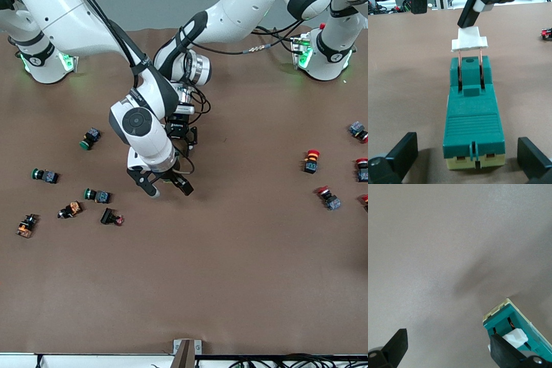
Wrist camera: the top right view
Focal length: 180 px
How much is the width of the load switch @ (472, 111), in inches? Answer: about 1.6in
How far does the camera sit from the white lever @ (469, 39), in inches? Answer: about 7.8in
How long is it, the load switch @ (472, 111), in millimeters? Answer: about 106mm
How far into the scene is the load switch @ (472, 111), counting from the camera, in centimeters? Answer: about 14.3cm
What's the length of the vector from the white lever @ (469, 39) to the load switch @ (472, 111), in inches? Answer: about 3.5in
